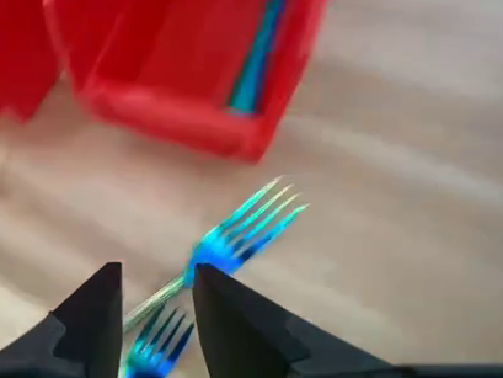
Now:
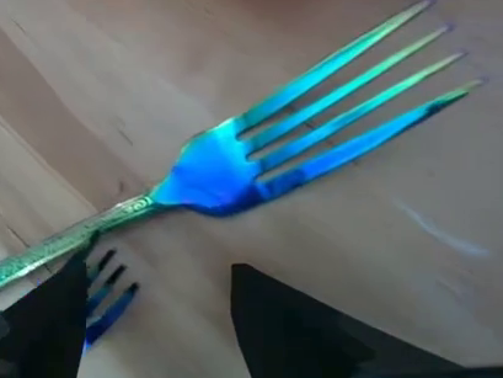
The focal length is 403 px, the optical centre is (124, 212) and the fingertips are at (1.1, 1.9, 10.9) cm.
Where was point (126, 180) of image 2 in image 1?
[163, 272]
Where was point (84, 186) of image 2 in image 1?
[139, 281]
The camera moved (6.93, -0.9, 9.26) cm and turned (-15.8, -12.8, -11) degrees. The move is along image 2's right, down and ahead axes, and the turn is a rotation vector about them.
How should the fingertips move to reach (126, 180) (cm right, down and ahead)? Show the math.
Same point in image 1: (163, 272)
Lens distortion: small
Without the rotation = (163, 272) rotated by (15.8, 12.8, 11) degrees = (255, 176)
Disparity in x = 255 - 126 = 129 px
Pixels from centre = 255 - 124 = 131 px
Depth = (focal length × move right - pixels from centre × move ahead) / disparity = (403 × 6.93 - 131 × 9.26) / 129 = (2792.79 - 1213.06) / 129 = 1579.73 / 129 = 12.2 cm
Right of the camera = (x - centre x) × depth / focal length = (126 - 124) × 12.2 / 403 = 0.1 cm
Down from the camera = (y - centre y) × depth / focal length = (180 - 212) × 12.2 / 403 = -1.0 cm
Offset = (right, down, depth) - fingertips = (0.1, -1.0, 12.2) - (1.1, 1.9, 10.9) = (-1.0, -2.9, 1.3) cm
Between the fingers? no
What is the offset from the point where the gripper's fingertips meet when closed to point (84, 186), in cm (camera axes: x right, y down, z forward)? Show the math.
Same point in image 1: (139, 281)
Lens distortion: small
Without the rotation = (139, 281) rotated by (15.8, 12.8, 11) degrees = (228, 180)
Disparity in x = 228 - 84 = 144 px
Pixels from centre = 228 - 124 = 104 px
Depth = (focal length × move right - pixels from centre × move ahead) / disparity = (403 × 6.93 - 104 × 9.26) / 144 = (2792.79 - 963.04) / 144 = 1829.75 / 144 = 12.7 cm
Right of the camera = (x - centre x) × depth / focal length = (84 - 124) × 12.7 / 403 = -1.3 cm
Down from the camera = (y - centre y) × depth / focal length = (186 - 212) × 12.7 / 403 = -0.8 cm
Offset = (right, down, depth) - fingertips = (-1.3, -0.8, 12.7) - (1.1, 1.9, 10.9) = (-2.4, -2.7, 1.8) cm
Between the fingers? no
